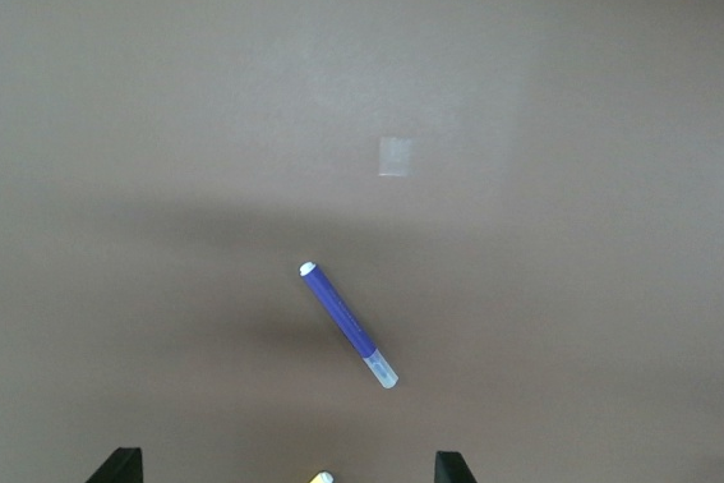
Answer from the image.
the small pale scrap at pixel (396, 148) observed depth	39.8 centimetres
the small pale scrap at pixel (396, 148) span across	2.6 centimetres
